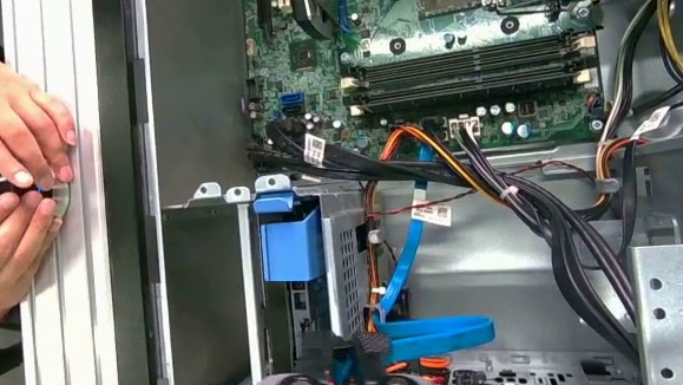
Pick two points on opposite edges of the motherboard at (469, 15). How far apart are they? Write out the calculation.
Real size ≈ 25.3 cm
Opposite edges: (245, 21), (600, 13)
Apparent size = sqrt((600 - 245)^2 + (21 - 13)^2) = 355 px
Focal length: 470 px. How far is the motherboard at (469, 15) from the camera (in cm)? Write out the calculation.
Distance from the camera = focal length * real size / apparent size = 470 * 25.3 / 355 = 33.5 cm
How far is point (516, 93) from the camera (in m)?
0.30
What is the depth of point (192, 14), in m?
0.29
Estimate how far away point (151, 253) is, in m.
0.22
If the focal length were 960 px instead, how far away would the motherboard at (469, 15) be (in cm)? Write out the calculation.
Distance from the camera = focal length * real size / apparent size = 960 * 25.3 / 355 = 68.4 cm
